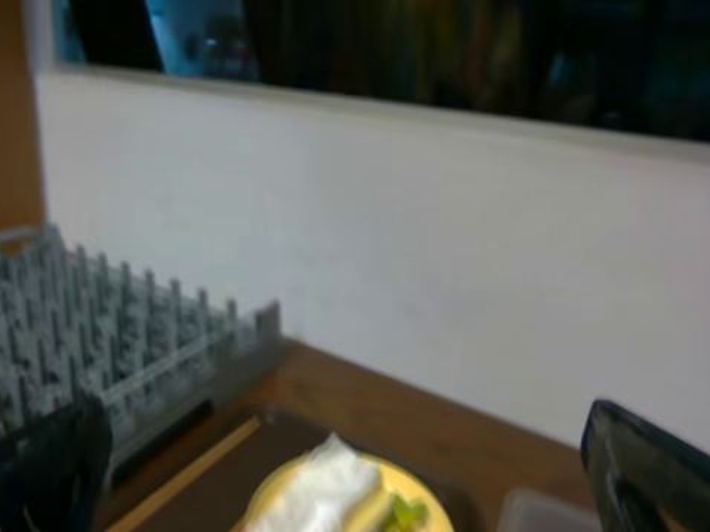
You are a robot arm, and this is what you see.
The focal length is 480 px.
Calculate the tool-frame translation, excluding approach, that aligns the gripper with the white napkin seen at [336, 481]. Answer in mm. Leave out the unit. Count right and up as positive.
(-6, -319)
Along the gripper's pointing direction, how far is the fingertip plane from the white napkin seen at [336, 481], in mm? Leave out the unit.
269
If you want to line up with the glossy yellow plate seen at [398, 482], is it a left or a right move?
right
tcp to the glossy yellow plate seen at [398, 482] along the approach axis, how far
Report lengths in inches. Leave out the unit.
10.9
